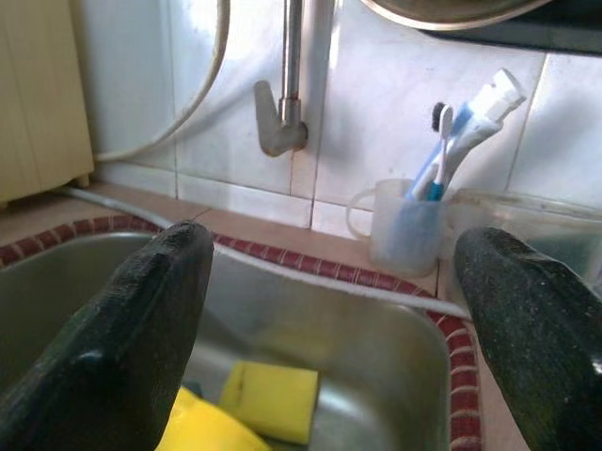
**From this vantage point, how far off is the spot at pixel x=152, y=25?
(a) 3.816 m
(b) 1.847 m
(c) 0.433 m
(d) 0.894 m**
c

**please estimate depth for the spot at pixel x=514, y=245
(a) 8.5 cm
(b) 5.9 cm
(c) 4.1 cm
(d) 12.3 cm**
a

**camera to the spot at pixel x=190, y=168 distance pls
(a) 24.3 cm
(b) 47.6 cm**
b

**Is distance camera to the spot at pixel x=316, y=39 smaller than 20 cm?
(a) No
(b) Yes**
a

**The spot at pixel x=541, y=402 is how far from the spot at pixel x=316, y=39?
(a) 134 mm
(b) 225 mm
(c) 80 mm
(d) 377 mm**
d

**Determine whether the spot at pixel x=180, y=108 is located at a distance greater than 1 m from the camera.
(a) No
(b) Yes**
a

